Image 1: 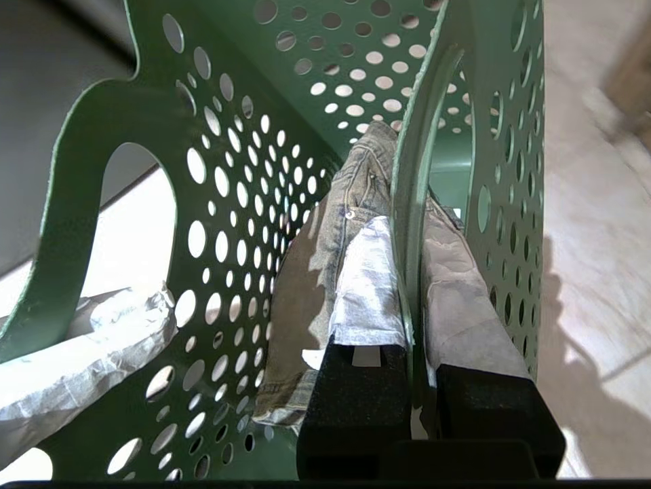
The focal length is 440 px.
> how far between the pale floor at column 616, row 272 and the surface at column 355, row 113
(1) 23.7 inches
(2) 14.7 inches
1
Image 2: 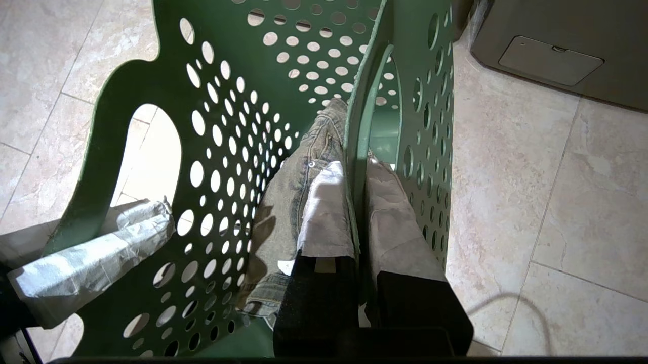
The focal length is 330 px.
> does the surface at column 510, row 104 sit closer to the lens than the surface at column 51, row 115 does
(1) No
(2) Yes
2
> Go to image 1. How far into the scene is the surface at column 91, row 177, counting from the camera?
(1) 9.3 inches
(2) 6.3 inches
2
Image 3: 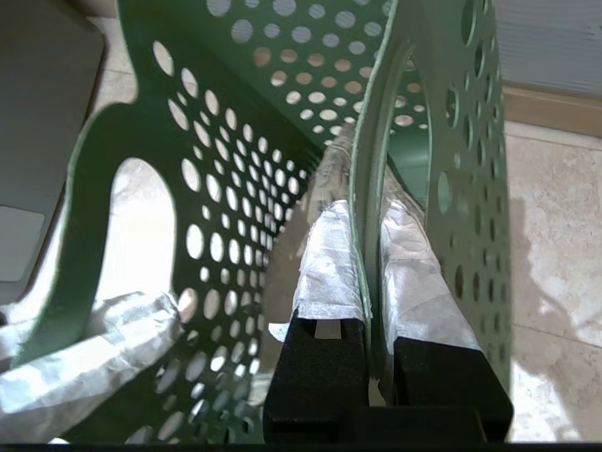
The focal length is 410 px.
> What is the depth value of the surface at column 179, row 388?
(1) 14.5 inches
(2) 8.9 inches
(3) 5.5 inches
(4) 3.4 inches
2
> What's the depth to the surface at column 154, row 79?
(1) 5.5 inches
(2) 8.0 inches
2
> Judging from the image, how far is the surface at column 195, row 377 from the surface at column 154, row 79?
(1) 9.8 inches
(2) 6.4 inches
2
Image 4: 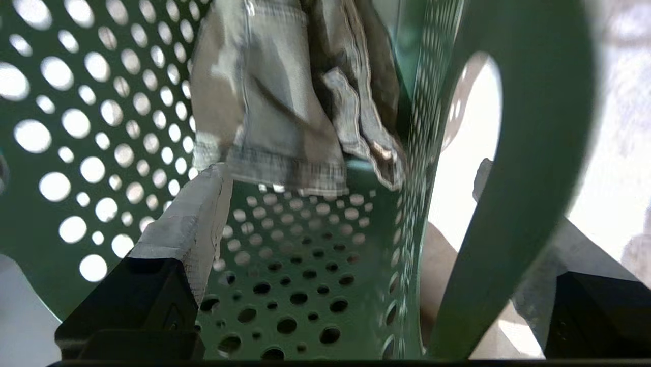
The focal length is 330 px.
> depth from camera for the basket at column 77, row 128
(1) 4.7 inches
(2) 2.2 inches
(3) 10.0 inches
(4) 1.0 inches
3
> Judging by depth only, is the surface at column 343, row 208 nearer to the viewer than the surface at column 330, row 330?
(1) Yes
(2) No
2
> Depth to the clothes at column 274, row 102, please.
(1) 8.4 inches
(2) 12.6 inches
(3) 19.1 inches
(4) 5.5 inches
2
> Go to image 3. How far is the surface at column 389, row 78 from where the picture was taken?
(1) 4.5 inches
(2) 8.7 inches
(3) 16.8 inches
1
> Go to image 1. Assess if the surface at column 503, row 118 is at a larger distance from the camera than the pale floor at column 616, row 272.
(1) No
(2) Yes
1
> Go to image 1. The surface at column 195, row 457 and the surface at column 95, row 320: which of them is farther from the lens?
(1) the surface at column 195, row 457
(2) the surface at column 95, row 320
1
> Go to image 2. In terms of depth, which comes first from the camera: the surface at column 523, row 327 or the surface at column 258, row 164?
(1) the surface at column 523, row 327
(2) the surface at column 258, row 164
2
